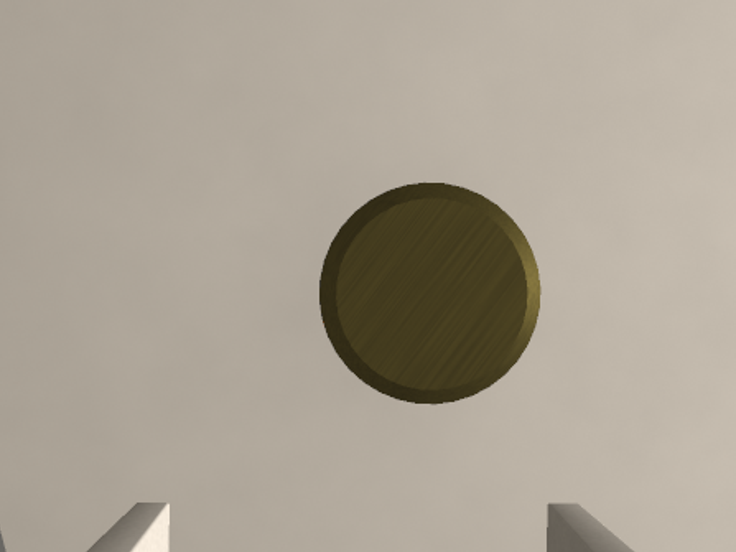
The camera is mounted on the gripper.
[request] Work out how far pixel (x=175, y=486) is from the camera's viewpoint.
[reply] around 335 millimeters
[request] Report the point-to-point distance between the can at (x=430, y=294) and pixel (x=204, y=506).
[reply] around 177 millimeters
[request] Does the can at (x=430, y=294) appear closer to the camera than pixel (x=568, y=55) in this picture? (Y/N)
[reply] Y
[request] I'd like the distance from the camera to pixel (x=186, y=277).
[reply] around 334 millimeters
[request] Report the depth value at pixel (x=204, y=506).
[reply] around 336 millimeters
